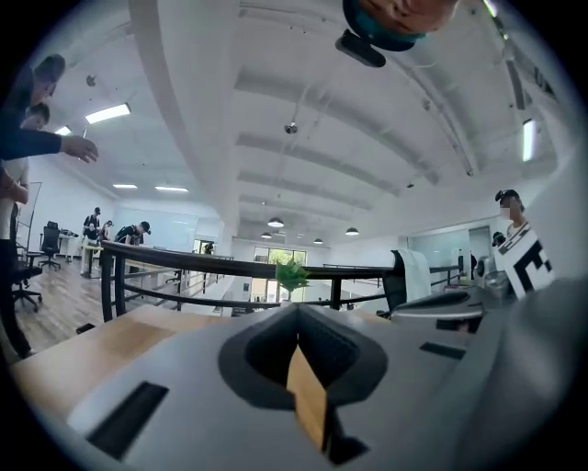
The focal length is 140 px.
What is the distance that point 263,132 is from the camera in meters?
2.578

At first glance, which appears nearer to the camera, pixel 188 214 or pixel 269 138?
pixel 269 138

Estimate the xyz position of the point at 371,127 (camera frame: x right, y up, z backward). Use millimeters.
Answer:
(1519, 2137, -2101)

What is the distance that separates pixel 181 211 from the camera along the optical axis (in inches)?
164.94

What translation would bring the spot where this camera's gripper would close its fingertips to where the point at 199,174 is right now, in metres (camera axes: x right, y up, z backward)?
(-1.413, 0.967, -1.612)

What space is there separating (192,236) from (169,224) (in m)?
0.991

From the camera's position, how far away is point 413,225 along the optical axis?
3.829m

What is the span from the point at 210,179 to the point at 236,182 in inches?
92.70

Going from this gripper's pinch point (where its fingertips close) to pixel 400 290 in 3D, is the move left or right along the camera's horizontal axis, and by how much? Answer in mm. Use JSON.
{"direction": "right", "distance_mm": 661}

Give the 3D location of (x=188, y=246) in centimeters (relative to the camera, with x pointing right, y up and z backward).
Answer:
(-363.2, -38.7, -407.7)

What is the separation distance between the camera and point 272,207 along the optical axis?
5669mm

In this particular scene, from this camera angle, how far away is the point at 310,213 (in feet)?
19.523

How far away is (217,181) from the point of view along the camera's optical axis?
258.4 centimetres

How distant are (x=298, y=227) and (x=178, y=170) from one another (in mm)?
5566

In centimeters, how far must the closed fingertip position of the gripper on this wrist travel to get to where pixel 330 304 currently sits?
87.5

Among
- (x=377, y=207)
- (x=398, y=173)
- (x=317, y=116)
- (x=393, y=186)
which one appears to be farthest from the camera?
(x=377, y=207)

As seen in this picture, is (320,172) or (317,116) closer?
(317,116)

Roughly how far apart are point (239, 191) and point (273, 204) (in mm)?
1434

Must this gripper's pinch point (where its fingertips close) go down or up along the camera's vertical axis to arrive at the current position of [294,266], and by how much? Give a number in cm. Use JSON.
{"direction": "down", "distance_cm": 6.2}

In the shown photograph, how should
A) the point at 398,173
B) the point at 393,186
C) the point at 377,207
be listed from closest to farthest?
the point at 398,173
the point at 393,186
the point at 377,207

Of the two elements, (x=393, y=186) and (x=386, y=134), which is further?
(x=393, y=186)

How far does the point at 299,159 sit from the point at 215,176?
6.884 ft

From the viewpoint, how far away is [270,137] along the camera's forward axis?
2721 millimetres

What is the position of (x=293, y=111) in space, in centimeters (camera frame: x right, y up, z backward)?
(-1.7, 227.7, -203.6)

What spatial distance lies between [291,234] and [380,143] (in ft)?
17.720

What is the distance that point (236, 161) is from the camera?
3446 mm

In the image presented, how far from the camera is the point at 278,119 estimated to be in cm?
221.9
